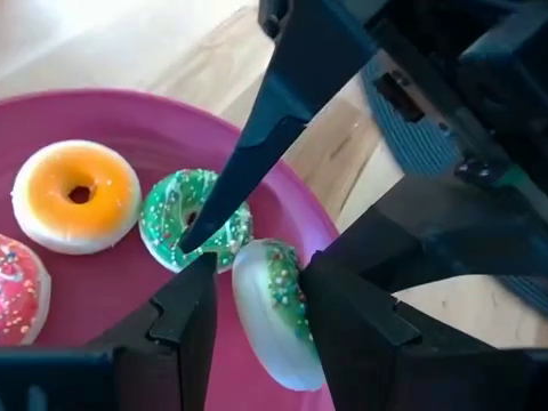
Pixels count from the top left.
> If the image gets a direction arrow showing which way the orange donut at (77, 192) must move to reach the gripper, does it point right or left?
Right
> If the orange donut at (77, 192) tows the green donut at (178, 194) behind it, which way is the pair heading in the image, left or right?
Left
